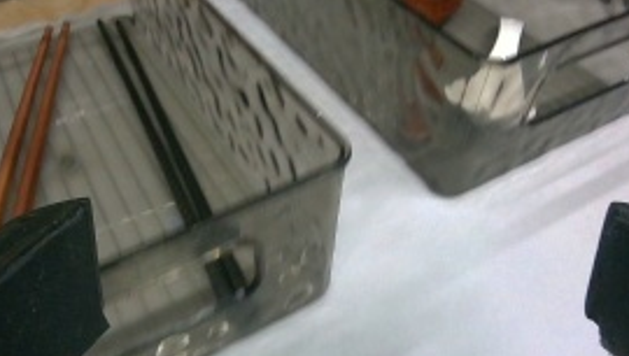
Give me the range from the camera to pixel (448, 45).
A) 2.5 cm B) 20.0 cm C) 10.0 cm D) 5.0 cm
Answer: B)
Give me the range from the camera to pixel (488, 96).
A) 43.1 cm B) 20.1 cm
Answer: B)
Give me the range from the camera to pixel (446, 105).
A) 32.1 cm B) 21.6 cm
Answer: B)
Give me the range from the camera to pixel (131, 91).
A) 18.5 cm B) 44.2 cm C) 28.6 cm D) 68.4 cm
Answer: C)
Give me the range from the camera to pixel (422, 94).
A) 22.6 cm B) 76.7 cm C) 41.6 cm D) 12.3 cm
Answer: A)
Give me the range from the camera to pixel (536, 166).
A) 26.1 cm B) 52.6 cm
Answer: A)
